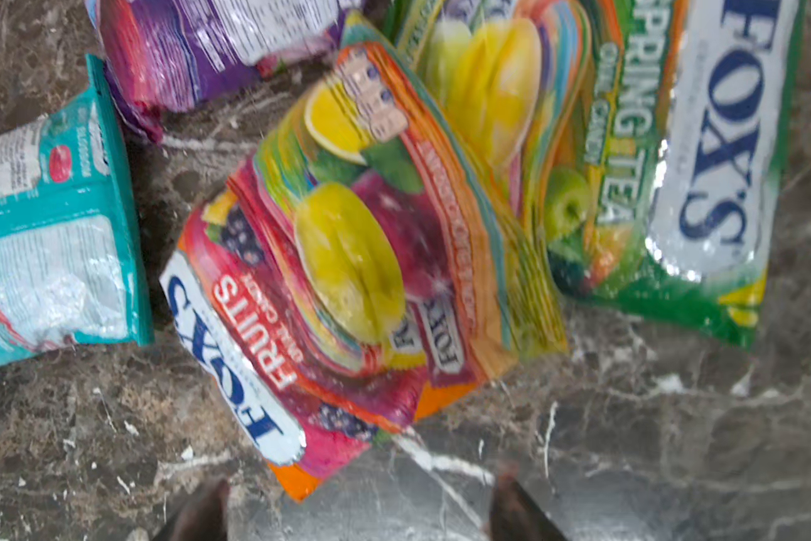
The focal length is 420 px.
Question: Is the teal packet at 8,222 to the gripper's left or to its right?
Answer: left

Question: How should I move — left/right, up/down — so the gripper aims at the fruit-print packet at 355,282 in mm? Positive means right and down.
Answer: -1, -18

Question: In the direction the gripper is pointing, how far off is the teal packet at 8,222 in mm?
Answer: 127

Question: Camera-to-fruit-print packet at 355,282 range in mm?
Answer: 144

